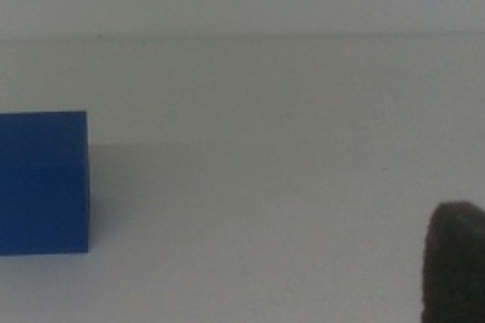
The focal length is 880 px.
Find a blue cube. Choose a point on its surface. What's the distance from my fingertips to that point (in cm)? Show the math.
Where the fingertips would meet: at (154, 280), depth ≈ 11.9 cm
Blue cube: at (32, 169), depth ≈ 40.3 cm
Ahead = object depth − fingertip depth = 40.3 − 11.9 = 28.4 cm
Right of the fingertips ≈ -4.6 cm
Down from the fingertips ≈ 2.4 cm
Straight-line distance = √(ahead² + right² + down²) = √(28.4² + (-4.6)² + 2.4²) = 28.9 cm
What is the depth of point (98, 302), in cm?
39.8
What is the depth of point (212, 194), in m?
0.469
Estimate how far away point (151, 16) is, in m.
0.640
